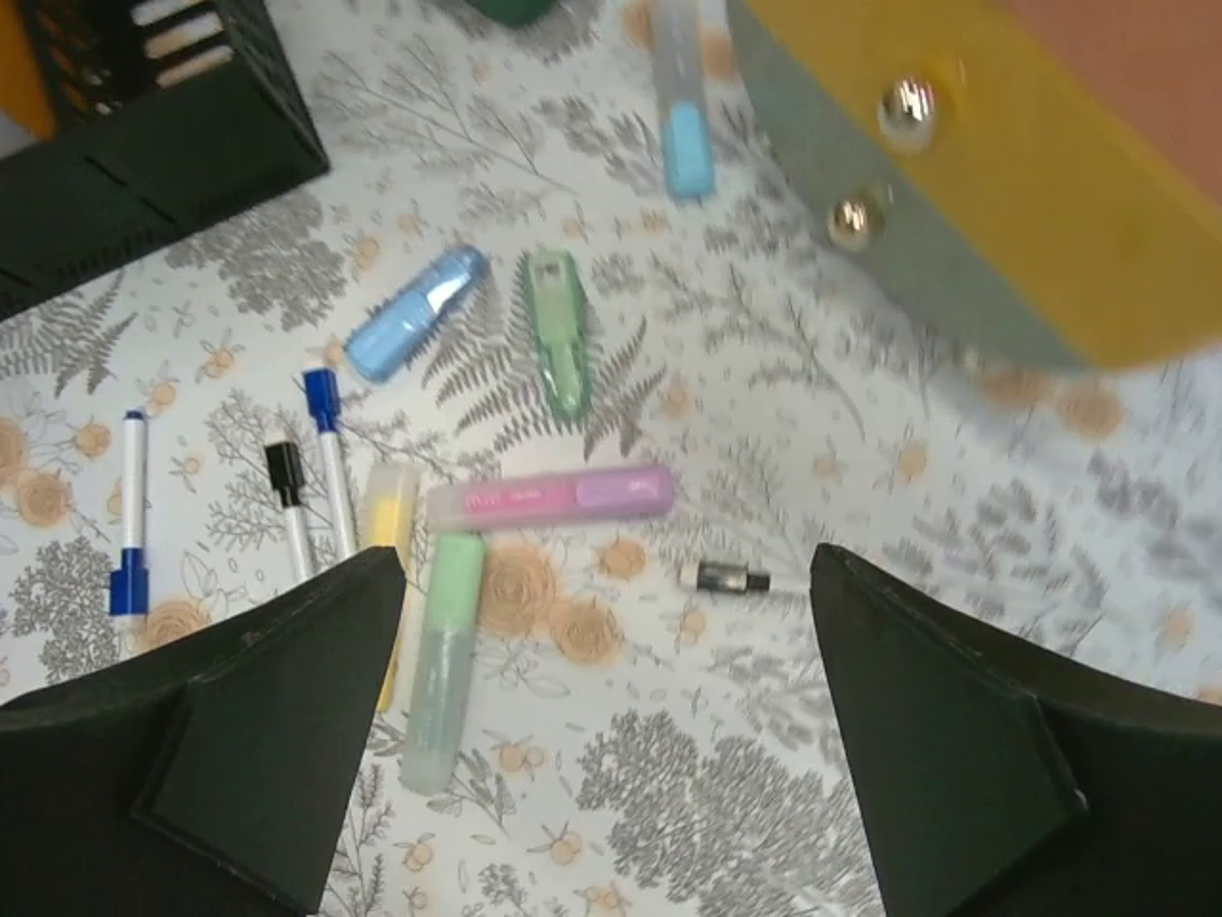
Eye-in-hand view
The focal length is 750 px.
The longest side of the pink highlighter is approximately 12 cm.
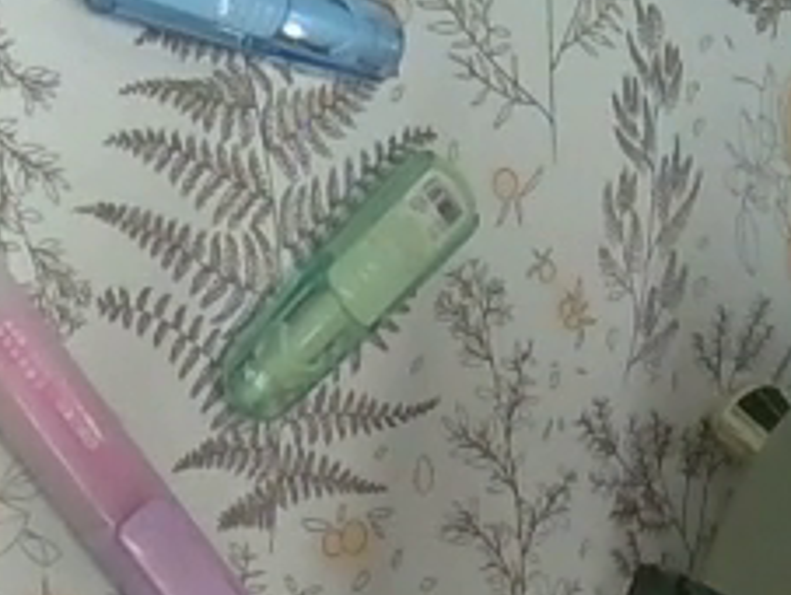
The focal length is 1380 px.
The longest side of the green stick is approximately 9 cm.
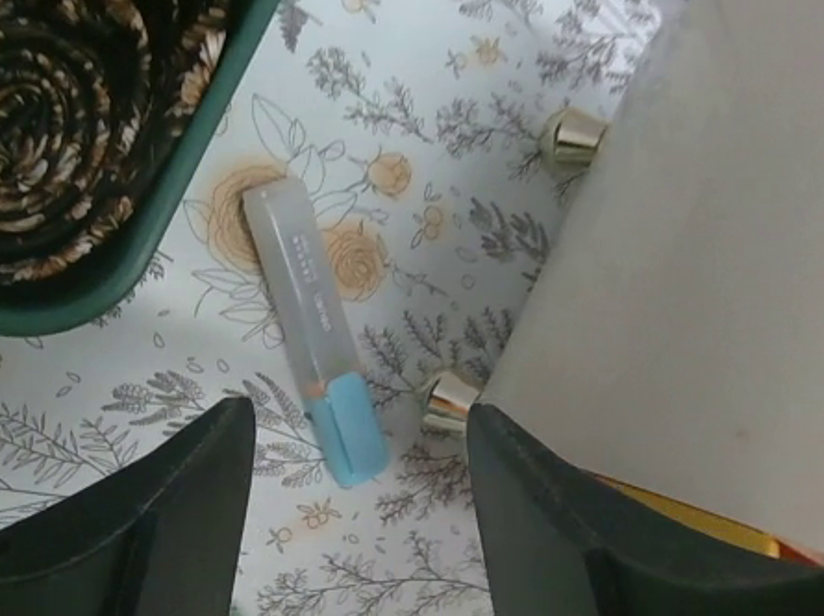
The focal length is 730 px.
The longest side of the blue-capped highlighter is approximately 11 cm.
